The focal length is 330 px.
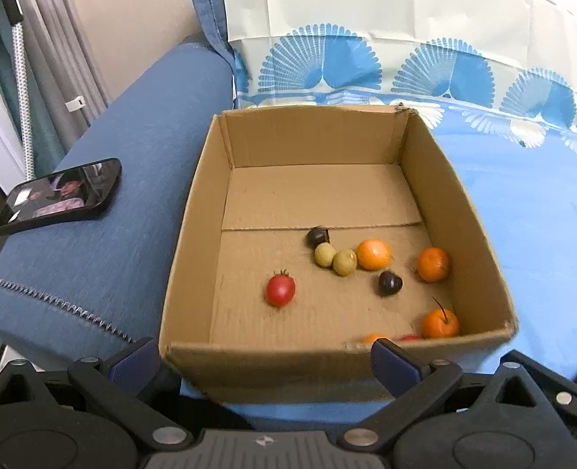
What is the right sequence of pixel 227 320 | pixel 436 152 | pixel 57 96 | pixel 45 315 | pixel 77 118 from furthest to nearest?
pixel 77 118 > pixel 57 96 > pixel 436 152 > pixel 227 320 > pixel 45 315

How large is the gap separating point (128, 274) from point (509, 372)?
28.6 centimetres

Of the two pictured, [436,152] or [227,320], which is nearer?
[227,320]

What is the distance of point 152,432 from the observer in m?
0.055

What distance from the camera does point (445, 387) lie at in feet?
0.250

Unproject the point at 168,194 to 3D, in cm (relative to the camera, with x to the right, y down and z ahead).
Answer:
(-13.4, -4.7, 34.7)

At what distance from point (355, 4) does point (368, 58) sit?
0.129m

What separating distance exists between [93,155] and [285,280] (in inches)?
10.85

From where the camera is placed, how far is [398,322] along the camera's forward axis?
32.4 cm

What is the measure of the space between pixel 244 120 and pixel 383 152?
213 mm

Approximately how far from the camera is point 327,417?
0.293m

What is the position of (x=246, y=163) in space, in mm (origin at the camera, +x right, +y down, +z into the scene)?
(-64, -112, 497)

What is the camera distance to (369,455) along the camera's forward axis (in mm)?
51

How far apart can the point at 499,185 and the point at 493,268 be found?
1.127 feet

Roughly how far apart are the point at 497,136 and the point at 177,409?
76.4 centimetres

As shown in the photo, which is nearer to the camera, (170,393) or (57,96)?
(170,393)

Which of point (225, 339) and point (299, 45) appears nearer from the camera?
point (225, 339)

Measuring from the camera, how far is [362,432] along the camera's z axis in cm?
5.9

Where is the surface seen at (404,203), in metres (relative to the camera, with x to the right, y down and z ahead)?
(0.161, -0.044, 0.434)

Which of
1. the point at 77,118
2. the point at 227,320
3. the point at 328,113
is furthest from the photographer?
the point at 77,118

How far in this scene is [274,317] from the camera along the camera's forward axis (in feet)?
1.109

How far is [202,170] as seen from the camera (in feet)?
1.164

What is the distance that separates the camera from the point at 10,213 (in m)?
0.259
